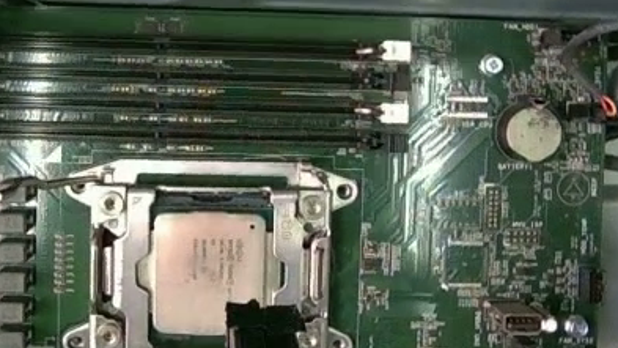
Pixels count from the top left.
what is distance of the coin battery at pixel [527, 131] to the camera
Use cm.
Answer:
Looks like 21.9 cm.
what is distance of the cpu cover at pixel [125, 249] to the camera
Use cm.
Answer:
Looks like 21.2 cm.
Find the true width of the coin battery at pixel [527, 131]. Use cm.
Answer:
It's about 2.3 cm across.
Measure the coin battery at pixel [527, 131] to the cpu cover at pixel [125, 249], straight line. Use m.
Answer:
I'd say 0.147 m.
